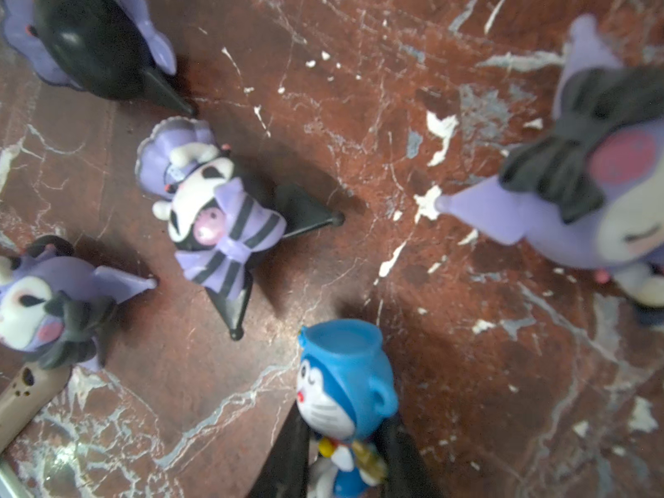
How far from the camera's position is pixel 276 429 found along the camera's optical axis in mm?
108

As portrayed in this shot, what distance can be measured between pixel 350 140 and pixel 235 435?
117 millimetres

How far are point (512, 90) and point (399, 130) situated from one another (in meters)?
0.036

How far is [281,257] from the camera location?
4.31 inches

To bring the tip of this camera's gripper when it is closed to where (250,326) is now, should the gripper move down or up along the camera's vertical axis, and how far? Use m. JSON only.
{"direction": "up", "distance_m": 0.022}

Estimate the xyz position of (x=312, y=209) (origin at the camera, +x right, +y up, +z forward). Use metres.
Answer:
(-0.006, 0.011, 0.088)

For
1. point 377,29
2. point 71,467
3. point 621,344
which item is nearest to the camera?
point 621,344

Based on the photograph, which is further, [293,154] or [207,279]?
[293,154]

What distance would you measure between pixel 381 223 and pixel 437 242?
0.065 ft

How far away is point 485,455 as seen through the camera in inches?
3.44

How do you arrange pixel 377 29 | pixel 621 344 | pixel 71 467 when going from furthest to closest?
pixel 71 467 > pixel 377 29 > pixel 621 344

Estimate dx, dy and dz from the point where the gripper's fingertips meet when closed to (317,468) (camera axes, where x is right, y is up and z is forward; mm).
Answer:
(-6, -6, -16)

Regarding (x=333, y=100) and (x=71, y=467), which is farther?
(x=71, y=467)

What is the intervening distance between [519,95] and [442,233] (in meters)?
0.047

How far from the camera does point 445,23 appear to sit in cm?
9.4

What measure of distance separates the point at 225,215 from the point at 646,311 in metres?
0.106

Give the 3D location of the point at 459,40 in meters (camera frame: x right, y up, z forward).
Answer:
(0.043, 0.065, 0.093)

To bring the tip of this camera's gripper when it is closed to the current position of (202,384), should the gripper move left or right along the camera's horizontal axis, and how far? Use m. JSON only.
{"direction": "left", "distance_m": 0.056}

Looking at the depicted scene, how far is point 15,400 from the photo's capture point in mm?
136

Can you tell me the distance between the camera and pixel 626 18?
80 mm

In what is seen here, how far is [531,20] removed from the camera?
8.7 centimetres

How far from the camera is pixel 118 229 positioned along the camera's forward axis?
134mm

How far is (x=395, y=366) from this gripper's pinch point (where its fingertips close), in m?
0.024

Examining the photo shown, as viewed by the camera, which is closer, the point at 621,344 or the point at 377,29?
the point at 621,344

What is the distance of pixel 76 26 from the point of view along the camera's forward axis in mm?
98

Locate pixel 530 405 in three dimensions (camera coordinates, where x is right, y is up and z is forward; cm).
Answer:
(6.1, -4.5, 8.4)

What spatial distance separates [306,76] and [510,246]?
0.093 metres
